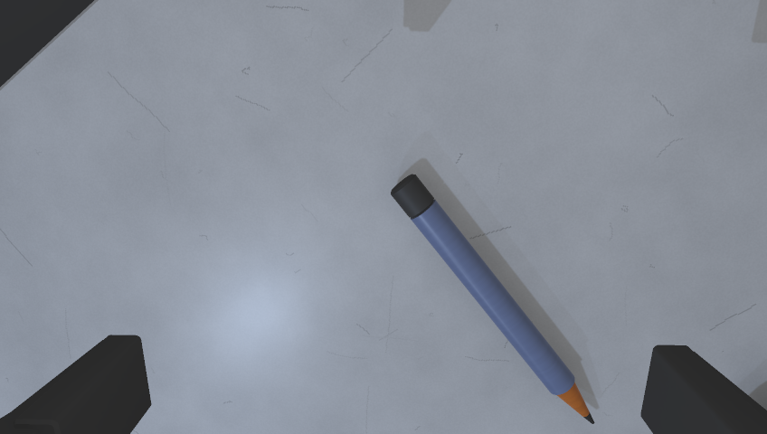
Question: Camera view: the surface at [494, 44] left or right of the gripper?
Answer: right

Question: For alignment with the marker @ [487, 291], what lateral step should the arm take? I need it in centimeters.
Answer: right 4 cm

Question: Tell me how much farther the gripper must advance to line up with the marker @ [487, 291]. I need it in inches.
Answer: 4 in

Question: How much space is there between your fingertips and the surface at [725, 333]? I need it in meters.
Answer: 0.19 m

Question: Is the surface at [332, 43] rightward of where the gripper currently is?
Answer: no

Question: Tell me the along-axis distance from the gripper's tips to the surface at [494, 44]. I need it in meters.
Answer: 0.12 m

